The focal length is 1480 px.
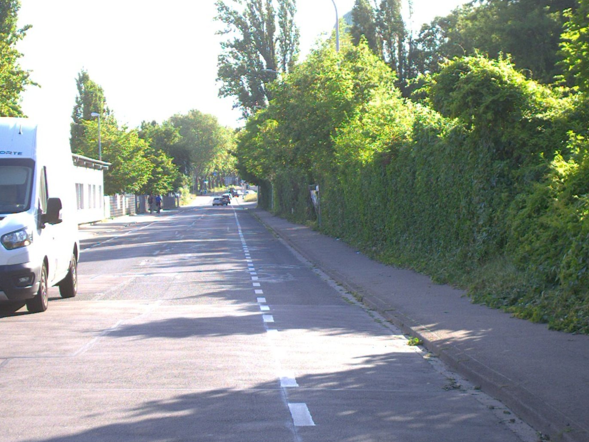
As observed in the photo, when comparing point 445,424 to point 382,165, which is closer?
point 445,424

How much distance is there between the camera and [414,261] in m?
31.5

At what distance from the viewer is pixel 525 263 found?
2064 cm

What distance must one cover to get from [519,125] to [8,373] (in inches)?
456

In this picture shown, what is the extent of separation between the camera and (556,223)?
2039 cm

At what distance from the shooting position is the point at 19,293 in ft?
62.8

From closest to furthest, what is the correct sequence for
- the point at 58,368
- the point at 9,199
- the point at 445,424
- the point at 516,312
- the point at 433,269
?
the point at 445,424 → the point at 58,368 → the point at 516,312 → the point at 9,199 → the point at 433,269

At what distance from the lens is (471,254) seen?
25.1 m

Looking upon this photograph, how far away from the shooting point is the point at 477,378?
41.4 ft

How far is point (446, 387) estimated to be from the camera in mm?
12309

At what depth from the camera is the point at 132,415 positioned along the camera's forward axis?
420 inches

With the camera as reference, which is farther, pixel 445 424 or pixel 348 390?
pixel 348 390

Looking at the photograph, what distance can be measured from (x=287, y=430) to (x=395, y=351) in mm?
5480

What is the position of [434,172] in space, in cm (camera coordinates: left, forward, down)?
(-271, 2860, -94)

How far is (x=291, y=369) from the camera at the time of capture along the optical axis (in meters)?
13.3

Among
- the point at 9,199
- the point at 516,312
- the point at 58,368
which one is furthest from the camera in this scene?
the point at 9,199

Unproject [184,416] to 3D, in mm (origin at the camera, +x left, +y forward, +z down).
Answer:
(787, 10577, 1392)

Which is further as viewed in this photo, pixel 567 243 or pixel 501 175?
pixel 501 175

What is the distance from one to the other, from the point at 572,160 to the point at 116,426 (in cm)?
1350

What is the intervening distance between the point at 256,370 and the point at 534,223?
857 centimetres

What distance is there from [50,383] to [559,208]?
10226mm

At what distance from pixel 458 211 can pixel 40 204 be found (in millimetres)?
8070

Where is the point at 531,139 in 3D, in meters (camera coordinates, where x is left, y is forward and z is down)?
(-3.62, 22.63, -1.23)
